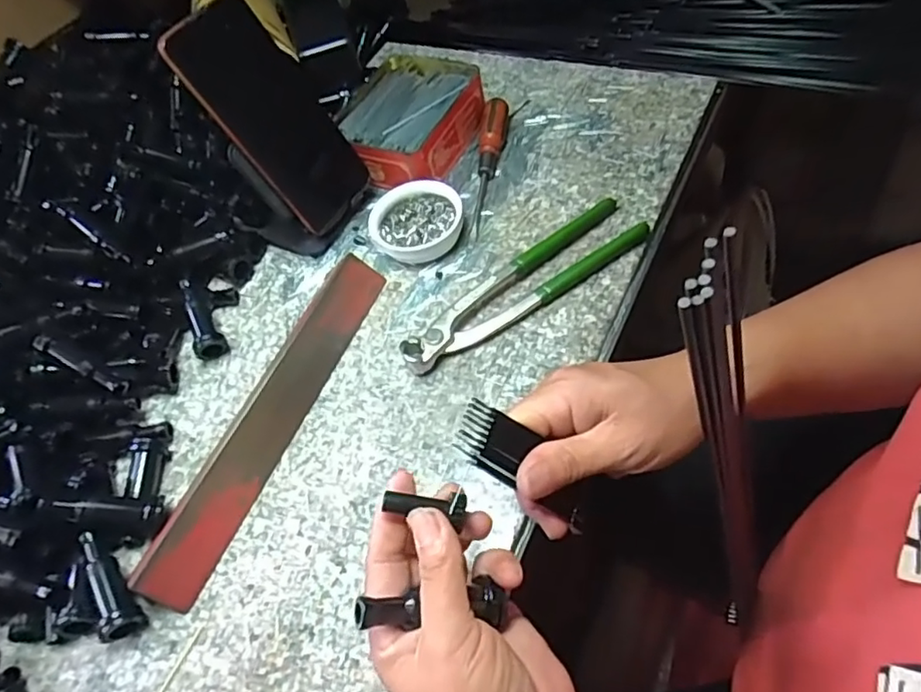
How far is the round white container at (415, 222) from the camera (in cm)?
47.7
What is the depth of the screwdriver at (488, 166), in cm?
50.6
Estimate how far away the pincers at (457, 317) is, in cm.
43.3
